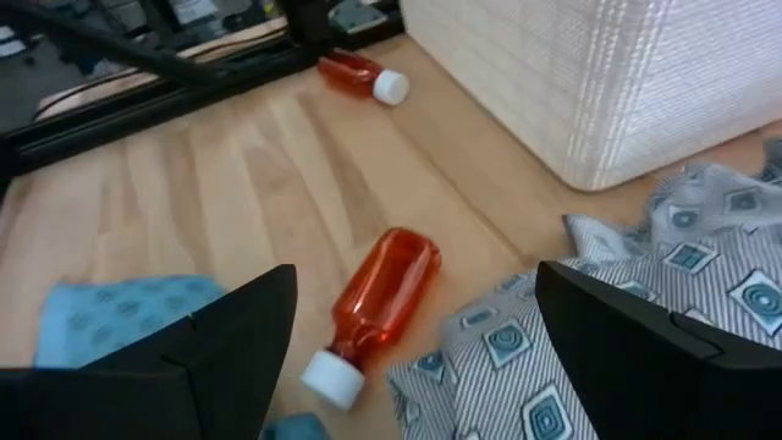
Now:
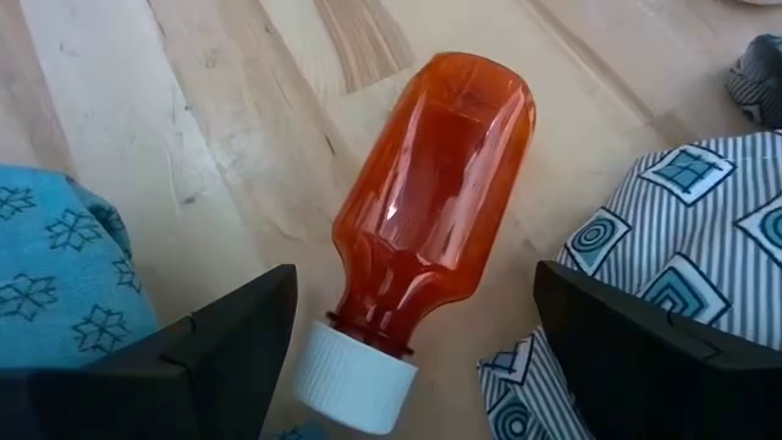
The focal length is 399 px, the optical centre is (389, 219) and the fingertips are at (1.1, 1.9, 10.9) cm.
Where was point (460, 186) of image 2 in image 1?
[397, 291]
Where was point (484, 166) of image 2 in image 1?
[410, 282]
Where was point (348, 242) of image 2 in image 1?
[335, 315]
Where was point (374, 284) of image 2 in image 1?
[347, 335]
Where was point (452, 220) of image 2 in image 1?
[391, 307]
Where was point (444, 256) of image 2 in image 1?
[385, 324]
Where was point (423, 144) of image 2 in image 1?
[381, 272]
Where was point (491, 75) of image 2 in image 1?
[411, 240]
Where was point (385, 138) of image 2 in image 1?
[359, 269]
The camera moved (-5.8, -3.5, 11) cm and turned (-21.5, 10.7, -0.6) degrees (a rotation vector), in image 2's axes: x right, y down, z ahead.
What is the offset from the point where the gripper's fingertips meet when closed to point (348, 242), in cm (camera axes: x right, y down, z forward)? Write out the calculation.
In image 1: (335, 315)
Lens distortion: small
Corrected for the turn = (335, 315) rotated by (21.5, -10.7, 0.6) degrees = (257, 163)
Shift in x = 257 - 348 = -91 px
Pixels from centre = 257 - 389 = -132 px
Depth = (focal length * move right - pixels from centre * move ahead) / shift = (399 * (-5.8) - (-132) * 11) / (-91) = (-2314.2 - (-1452)) / (-91) = -862.2 / (-91) = 9.5 cm
Right of the camera = (x - centre x) * depth / focal length = (348 - 389) * 9.5 / 399 = -1.0 cm
Down from the camera = (y - centre y) * depth / focal length = (242 - 219) * 9.5 / 399 = 0.5 cm
Offset = (right, down, depth) - fingertips = (-1.0, 0.5, 9.5) - (1.1, 1.9, 10.9) = (-2.1, -1.4, -1.4) cm
Is that point where the fingertips would close? maybe
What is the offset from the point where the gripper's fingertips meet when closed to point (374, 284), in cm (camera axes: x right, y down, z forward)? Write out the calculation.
In image 1: (347, 335)
Lens distortion: small
Corrected for the turn = (347, 335) rotated by (21.5, -10.7, 0.6) degrees = (271, 182)
Shift in x = 271 - 374 = -103 px
Pixels from centre = 271 - 389 = -118 px
Depth = (focal length * move right - pixels from centre * move ahead) / shift = (399 * (-5.8) - (-118) * 11) / (-103) = (-2314.2 - (-1298)) / (-103) = -1016.2 / (-103) = 9.9 cm
Right of the camera = (x - centre x) * depth / focal length = (374 - 389) * 9.9 / 399 = -0.4 cm
Down from the camera = (y - centre y) * depth / focal length = (284 - 219) * 9.9 / 399 = 1.6 cm
Offset = (right, down, depth) - fingertips = (-0.4, 1.6, 9.9) - (1.1, 1.9, 10.9) = (-1.5, -0.3, -1.0) cm
Is that point where the fingertips would close? yes
